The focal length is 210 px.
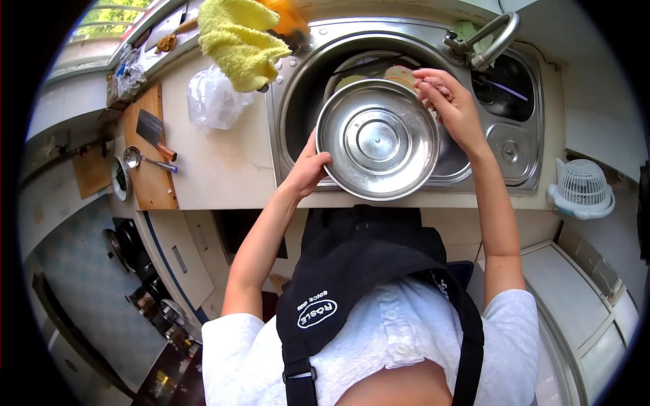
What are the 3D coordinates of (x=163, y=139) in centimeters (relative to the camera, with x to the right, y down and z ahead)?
(-61.4, -26.3, 51.2)

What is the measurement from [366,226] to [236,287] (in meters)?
0.263

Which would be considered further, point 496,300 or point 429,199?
point 429,199

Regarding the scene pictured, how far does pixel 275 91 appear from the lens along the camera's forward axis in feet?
1.440

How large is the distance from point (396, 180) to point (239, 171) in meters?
0.435

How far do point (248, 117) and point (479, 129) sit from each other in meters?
0.517

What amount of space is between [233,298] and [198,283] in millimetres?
1272

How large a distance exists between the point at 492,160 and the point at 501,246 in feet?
0.465

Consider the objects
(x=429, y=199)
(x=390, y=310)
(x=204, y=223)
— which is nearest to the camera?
(x=390, y=310)

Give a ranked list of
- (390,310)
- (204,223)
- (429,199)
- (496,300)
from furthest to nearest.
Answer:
(204,223)
(429,199)
(496,300)
(390,310)

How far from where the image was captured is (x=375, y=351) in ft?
0.475

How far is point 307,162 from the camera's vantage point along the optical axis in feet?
1.149

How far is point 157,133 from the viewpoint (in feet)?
1.591

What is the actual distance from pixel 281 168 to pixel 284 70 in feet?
0.860

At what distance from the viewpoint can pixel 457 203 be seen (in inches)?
19.99

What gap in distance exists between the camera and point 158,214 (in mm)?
899

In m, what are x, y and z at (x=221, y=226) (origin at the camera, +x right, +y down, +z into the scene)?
(-0.977, 0.104, 1.580)

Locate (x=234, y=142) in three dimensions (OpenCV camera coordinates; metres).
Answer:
(-0.289, -0.202, 0.518)

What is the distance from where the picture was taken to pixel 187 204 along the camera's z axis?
0.629 meters

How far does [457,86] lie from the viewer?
0.199 meters

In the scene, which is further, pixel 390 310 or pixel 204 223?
pixel 204 223

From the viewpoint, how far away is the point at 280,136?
501 mm
